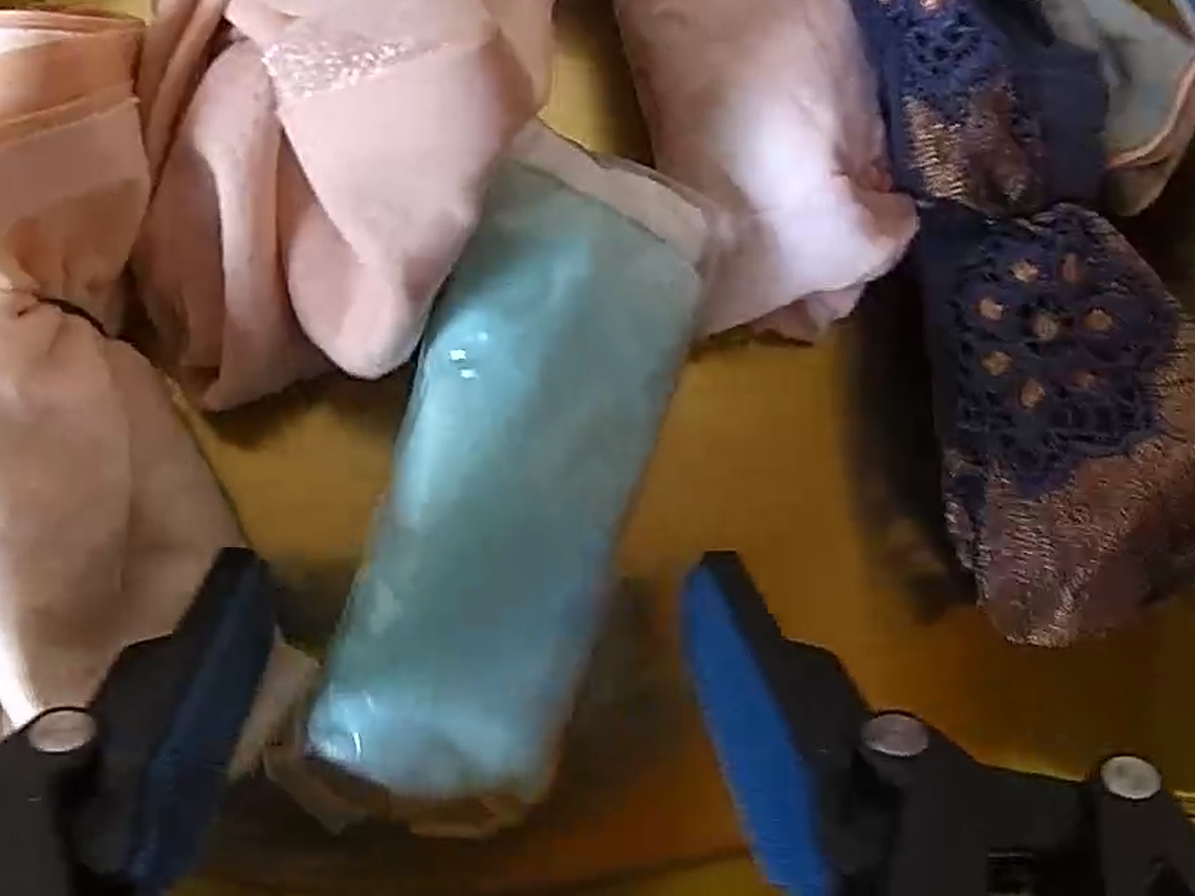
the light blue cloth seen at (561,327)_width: 0.034 m
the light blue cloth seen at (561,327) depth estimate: 0.120 m
